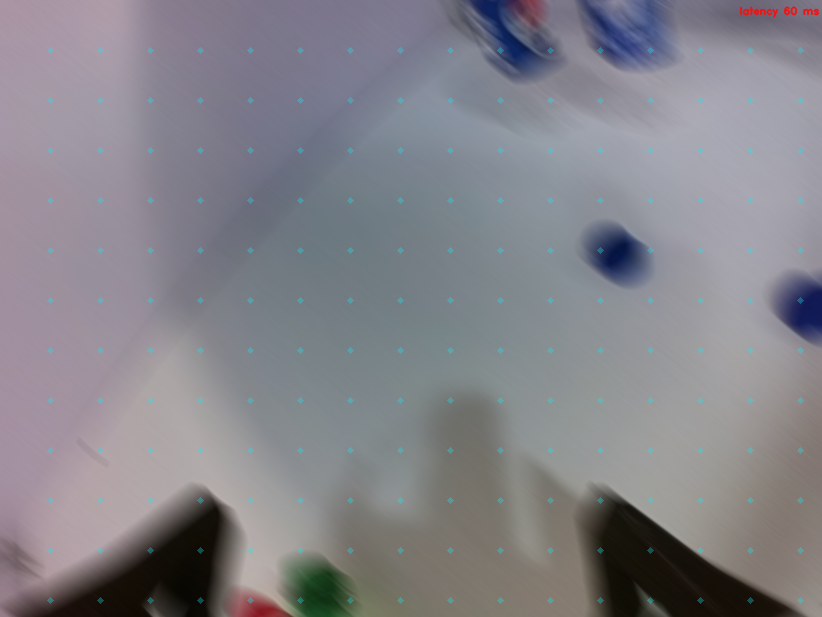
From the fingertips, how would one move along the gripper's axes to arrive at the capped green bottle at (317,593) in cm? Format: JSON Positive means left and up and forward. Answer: {"left_cm": 4.8, "up_cm": -13.5, "forward_cm": 4.9}
